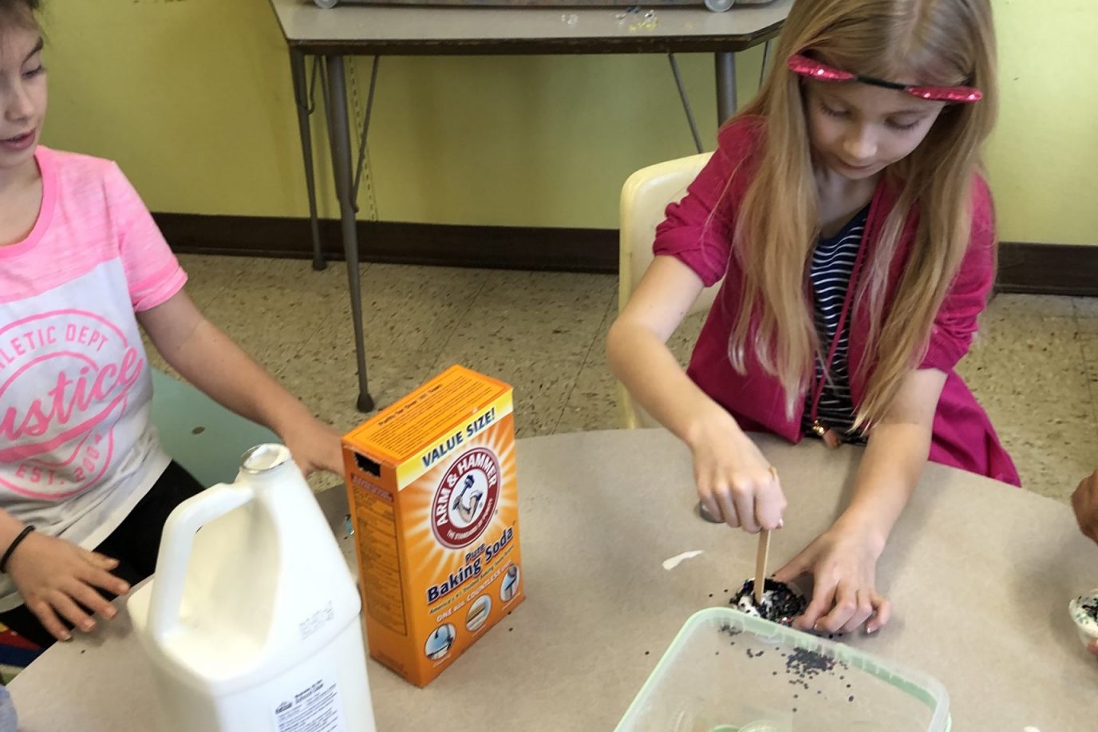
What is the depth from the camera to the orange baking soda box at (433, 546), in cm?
69.5
